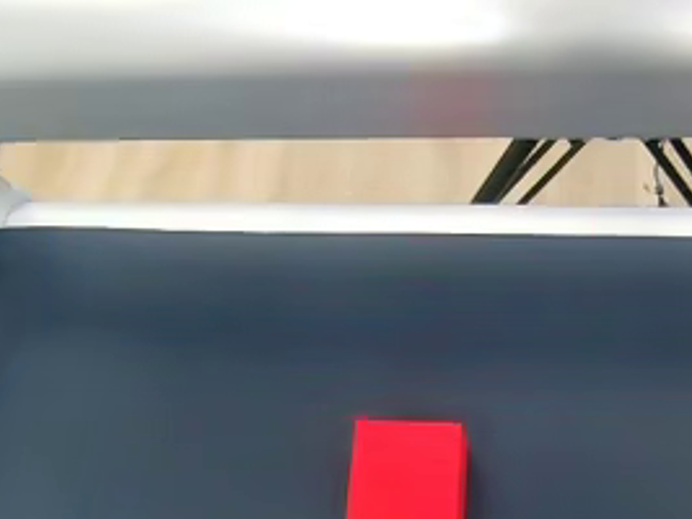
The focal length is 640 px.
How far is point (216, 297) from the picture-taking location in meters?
0.194

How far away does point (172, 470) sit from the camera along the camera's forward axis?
18.2 cm

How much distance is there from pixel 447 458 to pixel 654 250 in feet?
0.263

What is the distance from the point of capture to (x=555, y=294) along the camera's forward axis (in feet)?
0.555

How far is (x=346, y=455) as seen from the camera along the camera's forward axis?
0.171m

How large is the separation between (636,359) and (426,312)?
0.058 metres

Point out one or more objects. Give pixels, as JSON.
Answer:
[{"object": "small bright red cube", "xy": [403, 473]}]

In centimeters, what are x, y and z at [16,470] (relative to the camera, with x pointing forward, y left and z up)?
(19.4, 9.6, -6.3)

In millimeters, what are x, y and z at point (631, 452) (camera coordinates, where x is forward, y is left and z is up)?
(153, -74, -50)

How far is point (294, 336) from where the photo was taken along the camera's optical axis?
0.606 feet

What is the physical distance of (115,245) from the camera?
20.7 cm

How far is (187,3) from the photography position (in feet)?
0.441

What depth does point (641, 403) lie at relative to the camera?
0.510ft

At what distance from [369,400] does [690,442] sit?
3.40 inches
